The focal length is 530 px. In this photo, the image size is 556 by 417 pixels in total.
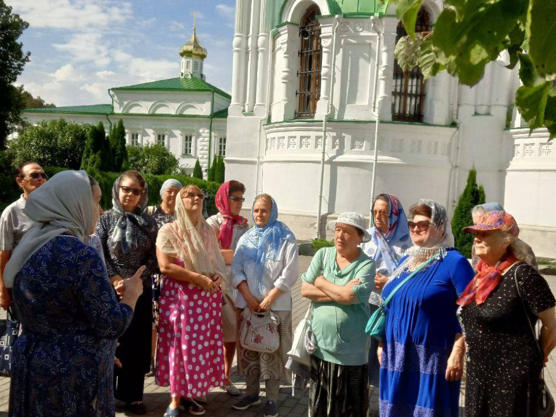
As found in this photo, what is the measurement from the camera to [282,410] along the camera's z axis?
14.9 feet

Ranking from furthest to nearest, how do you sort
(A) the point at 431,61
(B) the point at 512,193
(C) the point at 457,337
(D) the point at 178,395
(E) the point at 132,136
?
(E) the point at 132,136, (B) the point at 512,193, (D) the point at 178,395, (C) the point at 457,337, (A) the point at 431,61

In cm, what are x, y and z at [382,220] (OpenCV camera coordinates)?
(90, 10, 454)

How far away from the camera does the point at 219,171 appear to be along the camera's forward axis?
34.2 meters

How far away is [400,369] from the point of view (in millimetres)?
3459

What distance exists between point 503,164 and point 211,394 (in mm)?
13740

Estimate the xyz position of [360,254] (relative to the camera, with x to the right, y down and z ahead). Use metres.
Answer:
(0.61, 0.34, 3.90)

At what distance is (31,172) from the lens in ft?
16.0

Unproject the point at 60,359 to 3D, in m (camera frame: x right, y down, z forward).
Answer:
(-1.01, 0.70, 2.45)

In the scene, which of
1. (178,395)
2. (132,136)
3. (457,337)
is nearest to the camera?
(457,337)

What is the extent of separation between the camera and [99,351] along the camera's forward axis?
2.58 metres

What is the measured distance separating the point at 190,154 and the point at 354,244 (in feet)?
137

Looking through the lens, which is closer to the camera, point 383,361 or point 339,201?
point 383,361

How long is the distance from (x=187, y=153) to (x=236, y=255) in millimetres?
40921

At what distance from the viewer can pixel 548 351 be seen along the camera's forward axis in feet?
9.97

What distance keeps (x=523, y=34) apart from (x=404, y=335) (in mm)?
2367

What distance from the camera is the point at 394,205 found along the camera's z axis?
448 centimetres

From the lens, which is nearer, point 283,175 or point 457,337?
point 457,337

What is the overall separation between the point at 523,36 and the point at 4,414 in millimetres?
4409

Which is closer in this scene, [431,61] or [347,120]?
[431,61]

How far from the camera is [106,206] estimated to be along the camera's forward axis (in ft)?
65.2

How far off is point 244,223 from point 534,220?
11911 millimetres

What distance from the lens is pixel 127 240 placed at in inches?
167
